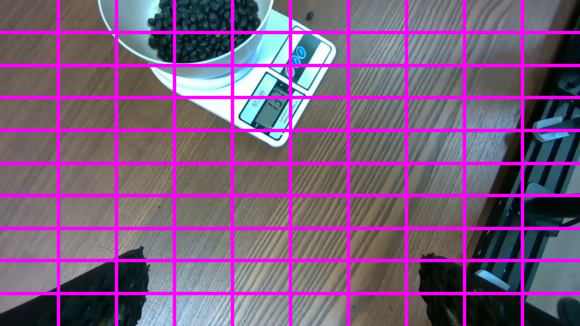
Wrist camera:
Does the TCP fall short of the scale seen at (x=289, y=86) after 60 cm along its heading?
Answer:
no
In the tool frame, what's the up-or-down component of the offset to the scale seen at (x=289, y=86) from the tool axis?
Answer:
0.1 cm up
